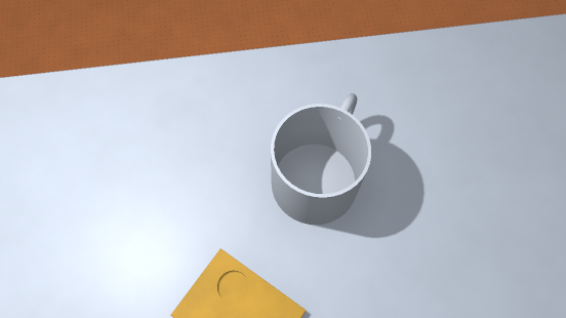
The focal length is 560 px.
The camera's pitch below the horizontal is 69°.
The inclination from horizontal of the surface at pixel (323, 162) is 0°.
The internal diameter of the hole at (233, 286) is 3.0 cm.
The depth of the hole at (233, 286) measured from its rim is 0.3 cm.
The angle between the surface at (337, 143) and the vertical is 0°.
